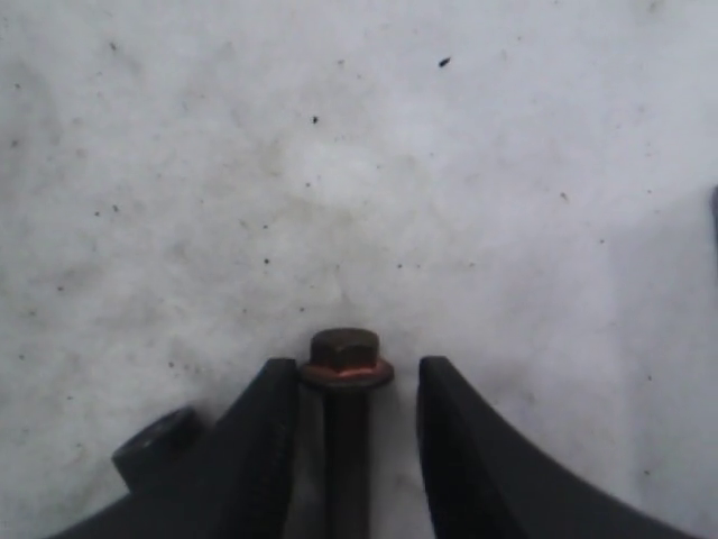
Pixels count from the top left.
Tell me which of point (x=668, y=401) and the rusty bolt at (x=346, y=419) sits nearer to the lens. The rusty bolt at (x=346, y=419)
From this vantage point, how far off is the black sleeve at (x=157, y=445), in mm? 110 mm
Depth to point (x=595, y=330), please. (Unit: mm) 134 mm
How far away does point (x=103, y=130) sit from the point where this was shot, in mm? 122 mm
